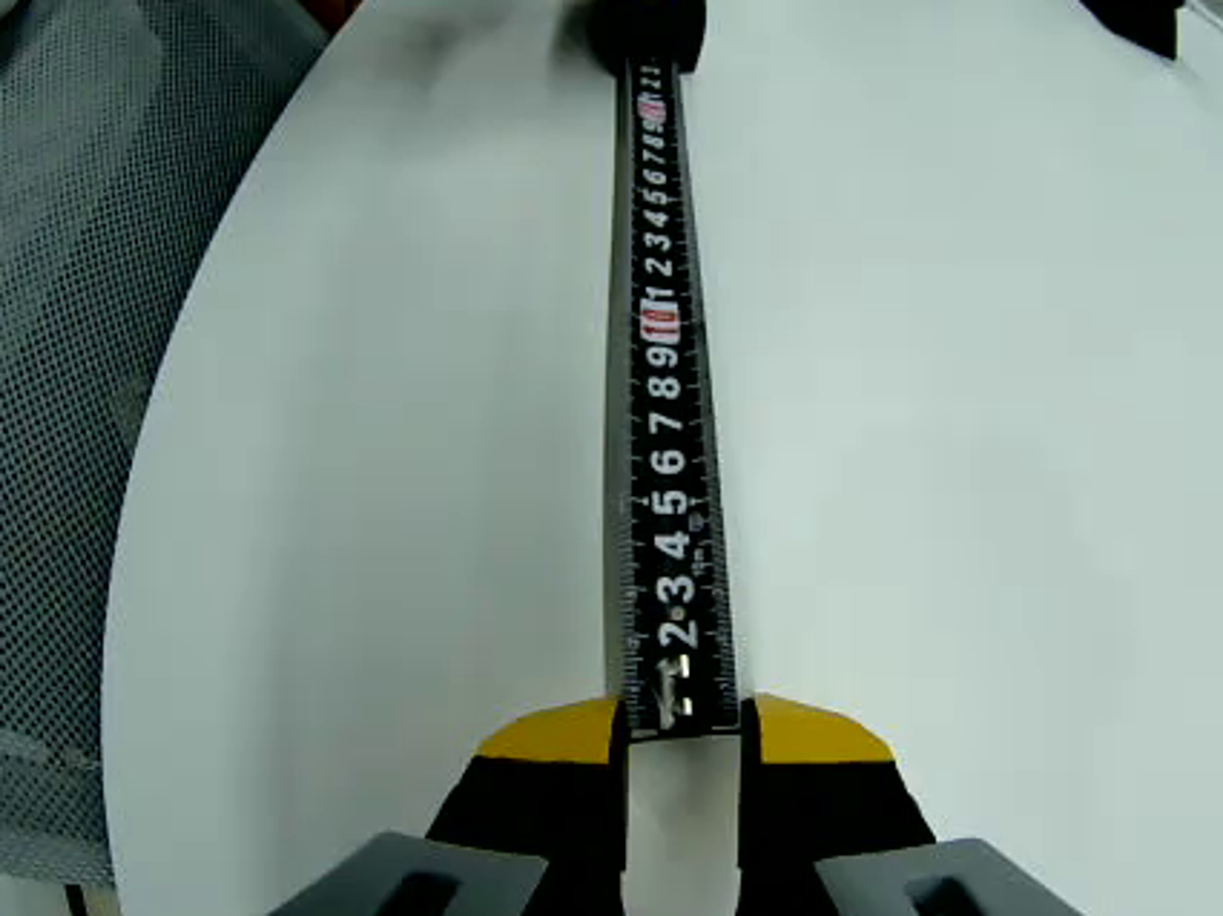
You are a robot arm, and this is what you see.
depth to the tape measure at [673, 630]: 12.0 centimeters
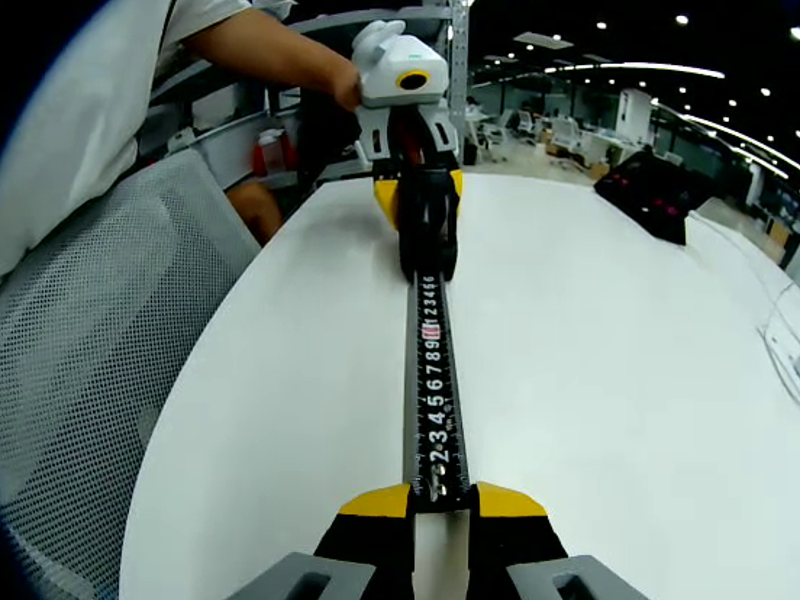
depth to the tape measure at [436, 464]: 12.0 centimeters
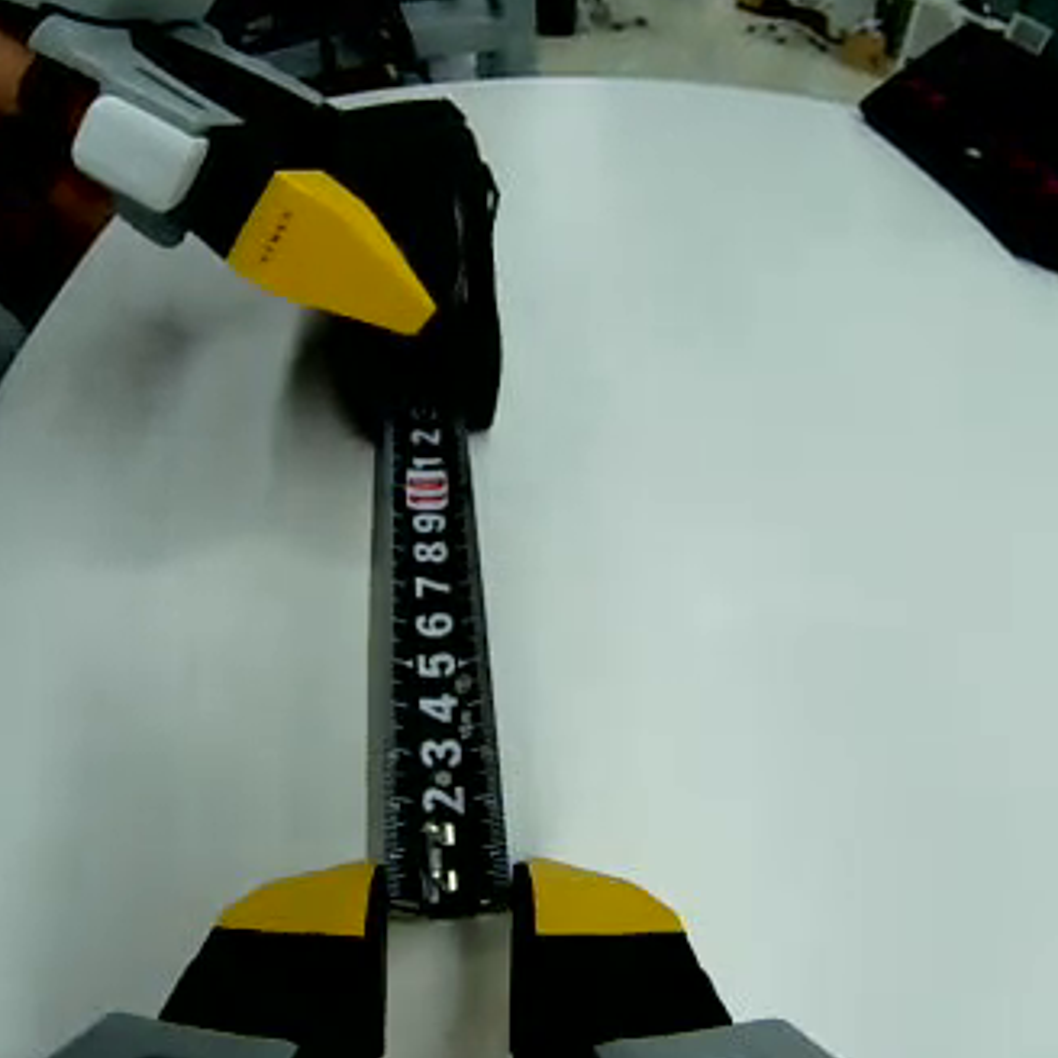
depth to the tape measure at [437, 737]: 12.3 centimeters
